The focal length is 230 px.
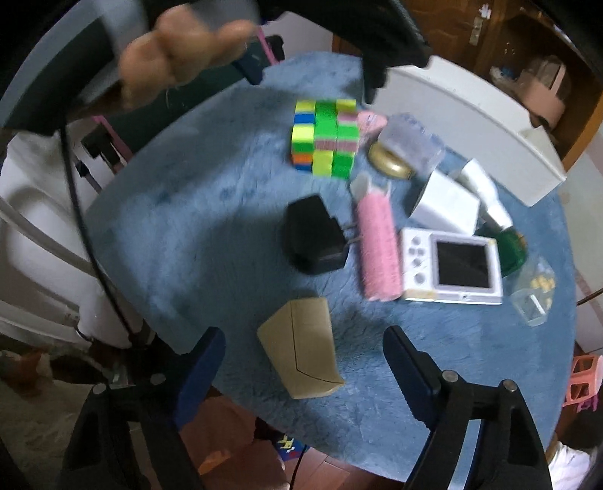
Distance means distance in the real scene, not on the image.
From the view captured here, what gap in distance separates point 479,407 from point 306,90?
1.280 ft

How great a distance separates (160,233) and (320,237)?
142 millimetres

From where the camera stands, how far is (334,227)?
0.501 ft

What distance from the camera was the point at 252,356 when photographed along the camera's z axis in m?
0.139

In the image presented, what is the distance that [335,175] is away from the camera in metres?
0.197

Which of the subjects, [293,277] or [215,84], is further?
[215,84]

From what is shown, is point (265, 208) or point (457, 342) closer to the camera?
point (457, 342)

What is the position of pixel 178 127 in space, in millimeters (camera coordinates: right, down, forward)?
(-177, -193, 248)

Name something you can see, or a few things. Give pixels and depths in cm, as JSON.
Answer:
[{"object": "cube", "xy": [325, 137], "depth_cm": 15.5}]

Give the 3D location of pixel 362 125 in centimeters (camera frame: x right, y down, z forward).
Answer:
(6.3, -15.3, 21.4)

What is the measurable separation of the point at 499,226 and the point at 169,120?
0.572m

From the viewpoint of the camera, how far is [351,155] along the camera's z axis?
0.169 m

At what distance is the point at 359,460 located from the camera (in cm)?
11.0

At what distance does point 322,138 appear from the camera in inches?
6.12

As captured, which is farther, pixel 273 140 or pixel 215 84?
pixel 215 84

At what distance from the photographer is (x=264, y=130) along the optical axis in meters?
0.230

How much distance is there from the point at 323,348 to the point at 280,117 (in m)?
0.259

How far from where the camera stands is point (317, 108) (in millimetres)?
162
